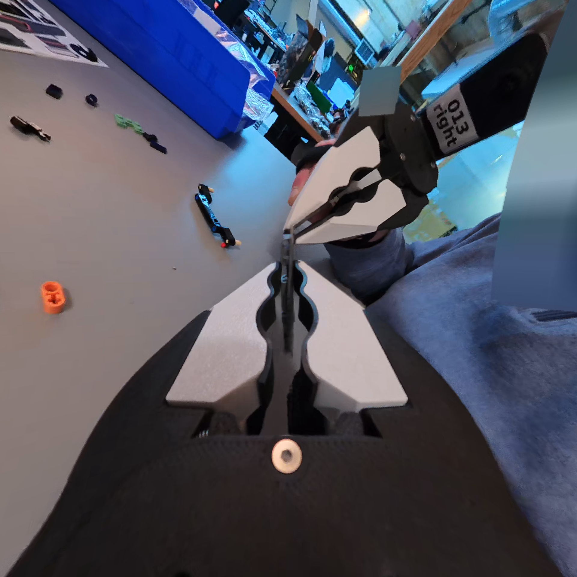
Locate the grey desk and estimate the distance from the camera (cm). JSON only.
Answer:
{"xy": [109, 218], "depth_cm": 17.9}

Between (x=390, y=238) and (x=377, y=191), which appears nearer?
(x=377, y=191)

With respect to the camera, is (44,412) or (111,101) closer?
(44,412)

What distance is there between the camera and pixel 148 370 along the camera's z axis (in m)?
0.07

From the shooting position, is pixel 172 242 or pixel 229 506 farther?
pixel 172 242

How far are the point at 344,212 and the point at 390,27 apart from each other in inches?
289.94

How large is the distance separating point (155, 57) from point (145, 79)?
0.110 feet

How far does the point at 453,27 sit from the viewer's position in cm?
444.4

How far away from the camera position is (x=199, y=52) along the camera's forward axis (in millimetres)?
307

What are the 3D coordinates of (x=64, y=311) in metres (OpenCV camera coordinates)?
(-0.120, 0.012, 0.129)

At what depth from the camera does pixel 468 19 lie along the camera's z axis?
411.7 centimetres

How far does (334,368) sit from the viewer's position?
7.2cm

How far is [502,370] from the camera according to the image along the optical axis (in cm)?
17.1

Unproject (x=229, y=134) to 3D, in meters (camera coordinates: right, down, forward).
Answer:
(-0.105, -0.274, 0.431)

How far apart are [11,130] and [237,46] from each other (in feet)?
1.32

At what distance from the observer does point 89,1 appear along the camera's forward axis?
29.4cm

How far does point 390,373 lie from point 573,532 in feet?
0.48

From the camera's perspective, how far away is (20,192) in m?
0.15
